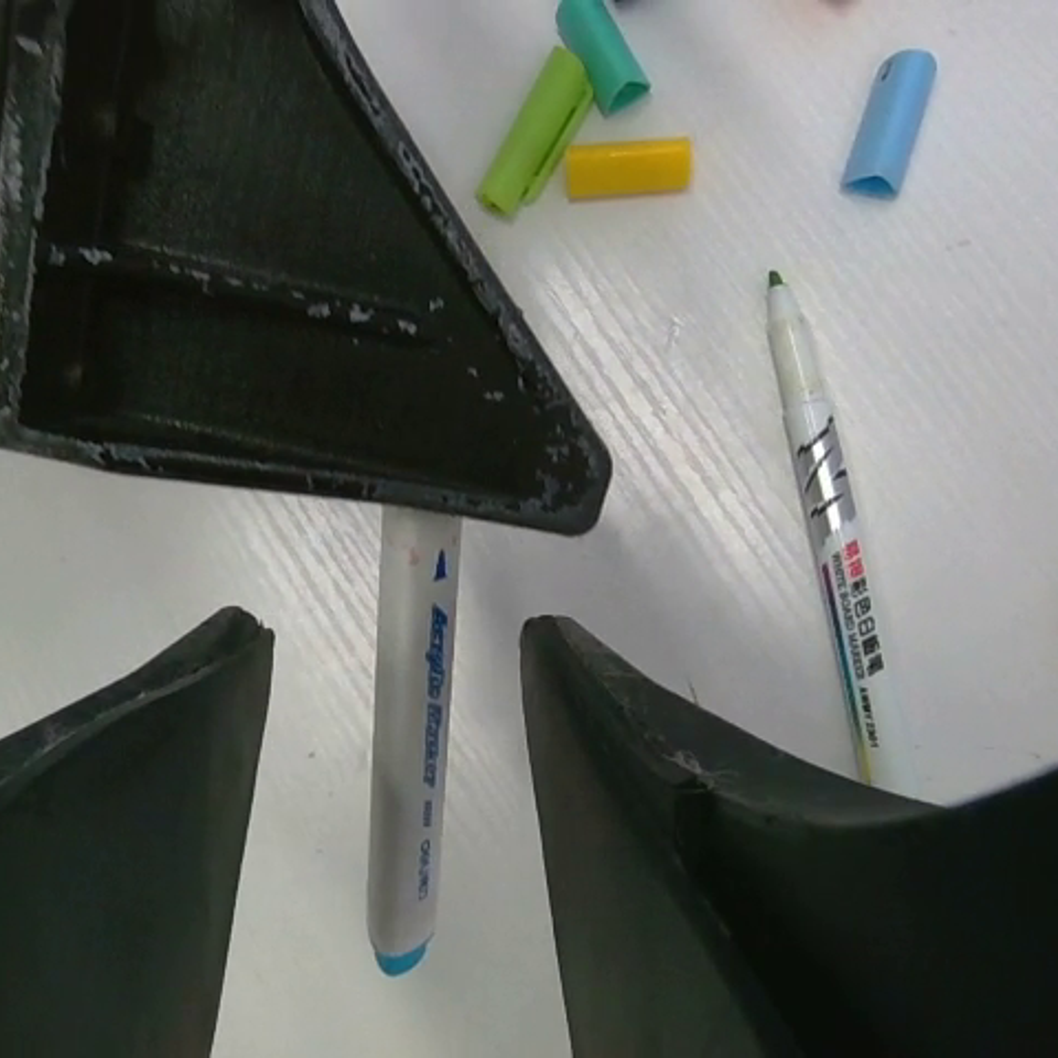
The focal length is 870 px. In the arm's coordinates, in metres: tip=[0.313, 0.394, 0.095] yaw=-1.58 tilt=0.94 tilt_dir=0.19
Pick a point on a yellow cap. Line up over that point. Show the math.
Yellow cap: pixel (649, 166)
Spot straight below the gripper: (474, 608)
Offset right in the image ≈ 0.044 m
Offset up in the image ≈ 0.108 m
Image right, in the arm's axes = (cos(yaw), sin(yaw)) = (cos(-1.58), sin(-1.58)) = (-0.009, -1.000)
Image up, in the arm's axes = (-sin(yaw), cos(yaw)) = (1.000, -0.009)
Move = offset right · image right + offset up · image up = 0.044 · (-0.009, -1.000) + 0.108 · (1.000, -0.009) = (0.108, -0.045) m
Goal = tip + move = (0.313, 0.394) + (0.108, -0.045) = (0.421, 0.349) m
Distance to move = √(0.108² + (-0.045)²) = 0.117 m
Already lined up (within 0.02 m)? 0.117 ≥ 0.02, so no
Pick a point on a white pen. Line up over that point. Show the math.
White pen: pixel (832, 512)
Spot straight below the gripper: (474, 608)
Offset right in the image ≈ 0.086 m
Offset up in the image ≈ 0.024 m
Image right, in the arm's axes = (cos(yaw), sin(yaw)) = (cos(-1.58), sin(-1.58)) = (-0.009, -1.000)
Image up, in the arm's axes = (-sin(yaw), cos(yaw)) = (1.000, -0.009)
Move = offset right · image right + offset up · image up = 0.086 · (-0.009, -1.000) + 0.024 · (1.000, -0.009) = (0.023, -0.086) m
Goal = tip + move = (0.313, 0.394) + (0.023, -0.086) = (0.336, 0.308) m
Distance to move = √(0.023² + (-0.086)²) = 0.089 m
Already lined up (within 0.02 m)? 0.089 ≥ 0.02, so no
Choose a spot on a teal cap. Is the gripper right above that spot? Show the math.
Teal cap: pixel (591, 31)
Spot straight below the gripper: (474, 608)
Offset right in the image ≈ 0.031 m
Offset up in the image ≈ 0.143 m
Image right, in the arm's axes = (cos(yaw), sin(yaw)) = (cos(-1.58), sin(-1.58)) = (-0.009, -1.000)
Image up, in the arm's axes = (-sin(yaw), cos(yaw)) = (1.000, -0.009)
Move = offset right · image right + offset up · image up = 0.031 · (-0.009, -1.000) + 0.143 · (1.000, -0.009) = (0.143, -0.032) m
Goal = tip + move = (0.313, 0.394) + (0.143, -0.032) = (0.456, 0.362) m
Distance to move = √(0.143² + (-0.032)²) = 0.147 m
Lined up (within 0.02 m)? 0.147 ≥ 0.02, so no
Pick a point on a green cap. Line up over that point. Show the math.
Green cap: pixel (552, 115)
Spot straight below the gripper: (474, 608)
Offset right in the image ≈ 0.021 m
Offset up in the image ≈ 0.124 m
Image right, in the arm's axes = (cos(yaw), sin(yaw)) = (cos(-1.58), sin(-1.58)) = (-0.009, -1.000)
Image up, in the arm's axes = (-sin(yaw), cos(yaw)) = (1.000, -0.009)
Move = offset right · image right + offset up · image up = 0.021 · (-0.009, -1.000) + 0.124 · (1.000, -0.009) = (0.124, -0.022) m
Goal = tip + move = (0.313, 0.394) + (0.124, -0.022) = (0.437, 0.372) m
Distance to move = √(0.124² + (-0.022)²) = 0.126 m
Already lined up (within 0.02 m)? 0.126 ≥ 0.02, so no
